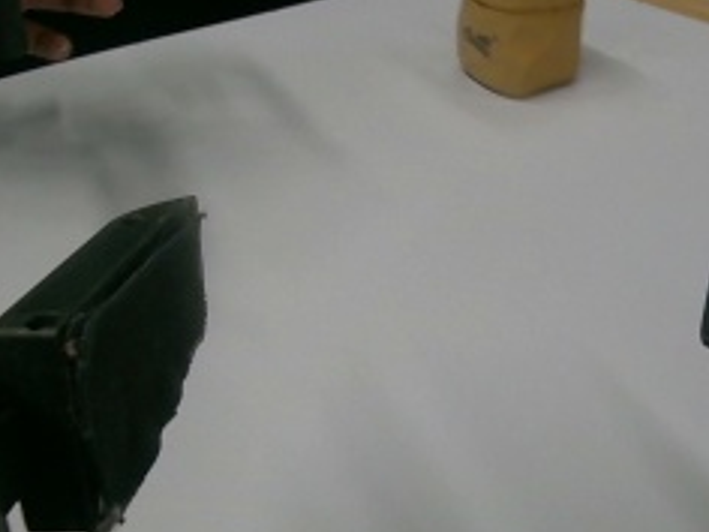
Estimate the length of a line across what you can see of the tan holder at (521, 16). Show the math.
Real span ≈ 7.4 cm
Opposite edges: (461, 19), (581, 19)
Span in the image = 581 − 461 = 120 px
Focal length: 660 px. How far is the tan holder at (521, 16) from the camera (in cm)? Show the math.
Distance = focal length × real span / span in the image = 660 × 7.4 / 120 = 40.7 cm
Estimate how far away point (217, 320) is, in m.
0.278
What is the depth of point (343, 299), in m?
0.281
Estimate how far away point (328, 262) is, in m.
0.302
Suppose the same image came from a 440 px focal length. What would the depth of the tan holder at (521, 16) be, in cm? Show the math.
Distance = focal length × real span / span in the image = 440 × 7.4 / 120 = 27.1 cm
